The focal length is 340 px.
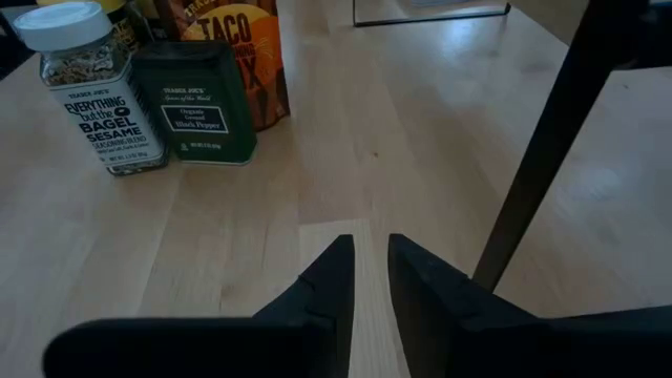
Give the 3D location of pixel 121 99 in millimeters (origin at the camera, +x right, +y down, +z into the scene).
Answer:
(-138, -58, 215)

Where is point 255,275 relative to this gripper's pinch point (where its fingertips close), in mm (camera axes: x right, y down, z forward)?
(-57, 30, 83)

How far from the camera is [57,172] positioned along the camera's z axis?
0.867ft

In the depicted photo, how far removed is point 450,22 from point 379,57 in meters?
0.134

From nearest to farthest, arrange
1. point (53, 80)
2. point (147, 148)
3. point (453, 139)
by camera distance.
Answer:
point (53, 80)
point (147, 148)
point (453, 139)

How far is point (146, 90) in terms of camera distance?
0.218 metres

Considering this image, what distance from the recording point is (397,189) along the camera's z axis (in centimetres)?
23.3

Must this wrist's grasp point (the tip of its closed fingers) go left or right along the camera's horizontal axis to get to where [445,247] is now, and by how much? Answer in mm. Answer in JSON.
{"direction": "right", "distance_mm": 52}

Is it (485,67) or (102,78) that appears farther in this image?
(485,67)

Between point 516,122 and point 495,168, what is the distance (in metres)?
0.065

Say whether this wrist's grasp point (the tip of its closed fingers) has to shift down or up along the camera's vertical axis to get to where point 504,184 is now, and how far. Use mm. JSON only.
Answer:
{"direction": "up", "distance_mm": 23}

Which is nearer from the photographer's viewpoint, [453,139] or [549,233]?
[549,233]

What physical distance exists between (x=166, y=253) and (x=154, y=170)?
3.33 inches

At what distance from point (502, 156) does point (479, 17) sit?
0.939ft

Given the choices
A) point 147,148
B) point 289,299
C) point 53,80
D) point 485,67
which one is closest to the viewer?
point 289,299

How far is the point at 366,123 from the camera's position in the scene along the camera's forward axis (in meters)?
0.289

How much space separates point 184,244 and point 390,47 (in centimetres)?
31.0

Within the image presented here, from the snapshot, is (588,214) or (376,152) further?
(376,152)

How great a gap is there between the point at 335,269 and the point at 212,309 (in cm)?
12.9

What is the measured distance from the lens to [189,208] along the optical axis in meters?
0.231

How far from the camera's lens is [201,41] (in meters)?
0.218

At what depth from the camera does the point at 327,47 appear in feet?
1.309

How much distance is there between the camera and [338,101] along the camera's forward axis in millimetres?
315

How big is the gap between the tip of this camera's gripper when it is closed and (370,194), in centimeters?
12.4

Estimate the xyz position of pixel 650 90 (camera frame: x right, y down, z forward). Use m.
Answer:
(0.283, -0.090, 0.305)

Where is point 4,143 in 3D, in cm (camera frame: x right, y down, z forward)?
(-29.3, -4.1, 29.6)

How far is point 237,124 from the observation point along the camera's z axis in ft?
0.776
